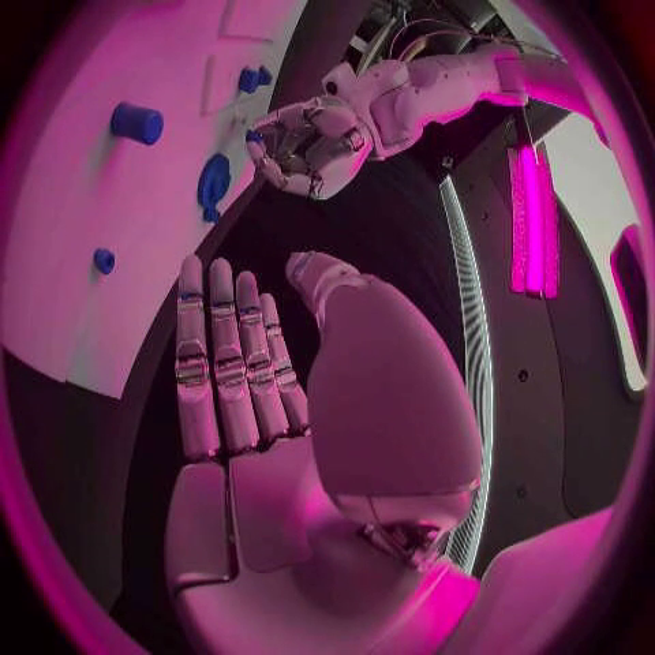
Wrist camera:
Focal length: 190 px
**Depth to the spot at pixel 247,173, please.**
0.29 m

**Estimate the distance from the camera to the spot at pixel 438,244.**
1.78 m

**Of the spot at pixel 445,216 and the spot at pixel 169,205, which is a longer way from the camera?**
The spot at pixel 445,216

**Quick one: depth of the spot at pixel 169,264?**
0.18 m

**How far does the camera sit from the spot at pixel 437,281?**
1.58 m

